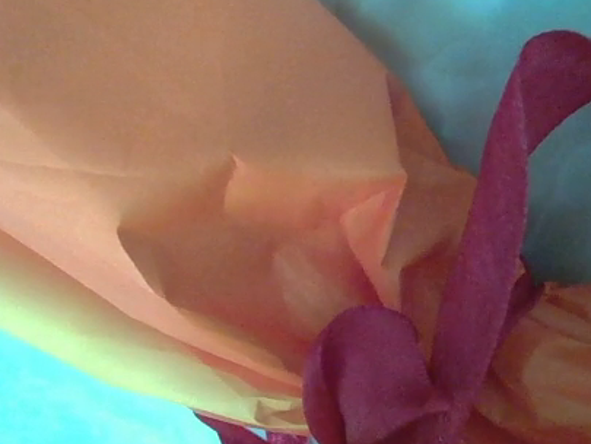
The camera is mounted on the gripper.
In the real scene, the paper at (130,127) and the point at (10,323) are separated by 5.5 centimeters, point to point.
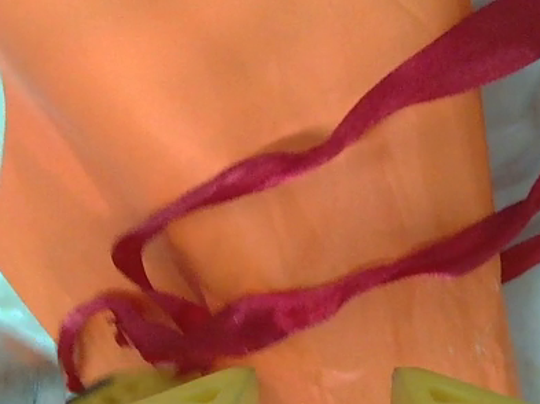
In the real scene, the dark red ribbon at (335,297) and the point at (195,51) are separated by 8.8 centimeters, point to point.
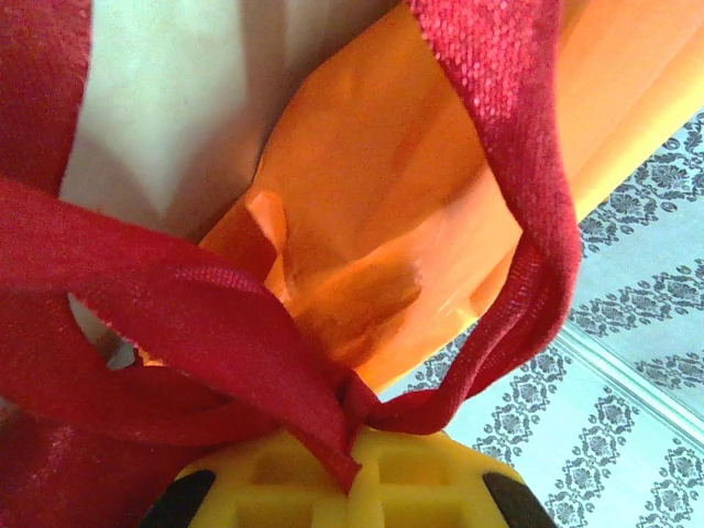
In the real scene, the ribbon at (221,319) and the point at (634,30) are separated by 7.3 centimeters, point to point.
